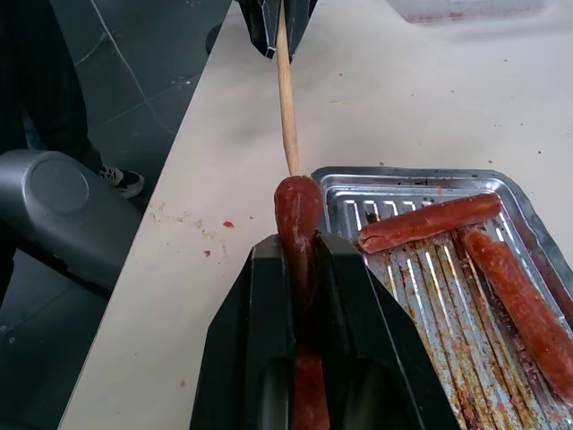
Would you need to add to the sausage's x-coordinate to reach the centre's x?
no
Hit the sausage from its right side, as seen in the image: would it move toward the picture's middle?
yes
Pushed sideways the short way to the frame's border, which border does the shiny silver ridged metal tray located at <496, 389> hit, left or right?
right
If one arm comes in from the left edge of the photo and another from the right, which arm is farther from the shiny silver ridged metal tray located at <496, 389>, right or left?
left
